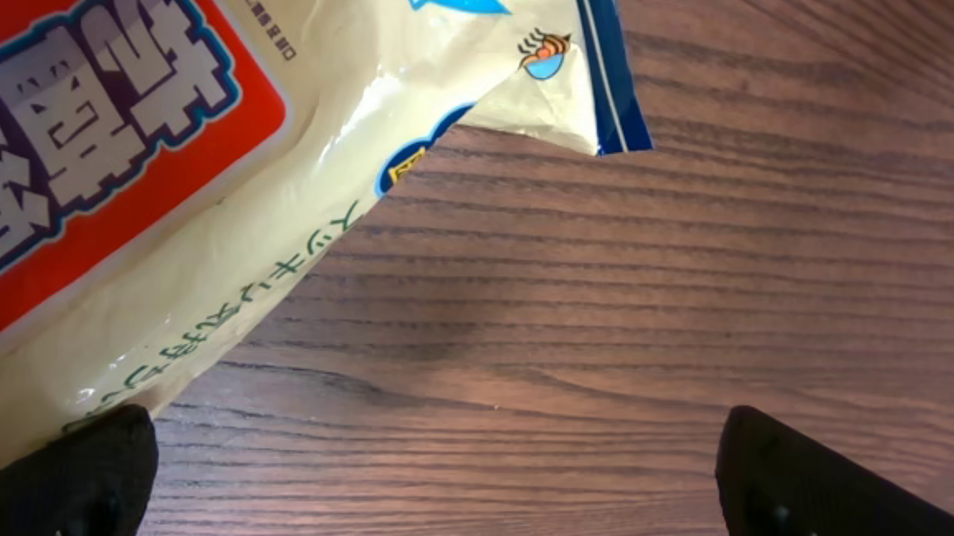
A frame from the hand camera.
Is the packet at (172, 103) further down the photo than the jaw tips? no
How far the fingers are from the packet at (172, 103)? ~2.6 inches
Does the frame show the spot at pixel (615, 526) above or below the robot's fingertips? below
